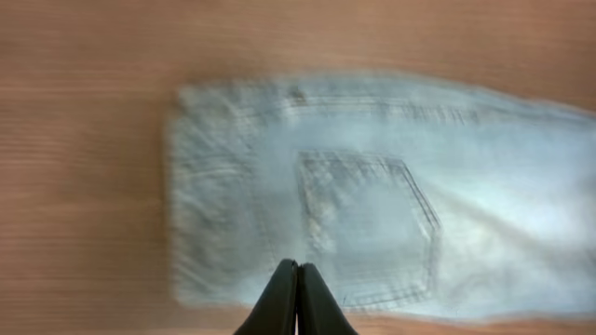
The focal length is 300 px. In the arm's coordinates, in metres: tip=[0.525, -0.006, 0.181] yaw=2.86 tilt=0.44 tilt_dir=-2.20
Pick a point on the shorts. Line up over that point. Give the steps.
Shorts: at (372, 215)
Spot straight below the gripper: (265, 197)
Offset right in the image ≈ 0.104 m
Offset up in the image ≈ -0.020 m
Image right, in the arm's axes = (cos(yaw), sin(yaw)) = (cos(2.86), sin(2.86)) = (-0.961, 0.278)
Image up, in the arm's axes = (-sin(yaw), cos(yaw)) = (-0.278, -0.961)
Move = offset right · image right + offset up · image up = 0.104 · (-0.961, 0.278) + (-0.020) · (-0.278, -0.961) = (-0.094, 0.048) m
New position = tip + move = (0.525, -0.006) + (-0.094, 0.048) = (0.431, 0.042) m
Length of the move = √((-0.094)² + 0.048²) = 0.106 m
Lined up already (within 0.02 m)? 0.106 ≥ 0.02, so no
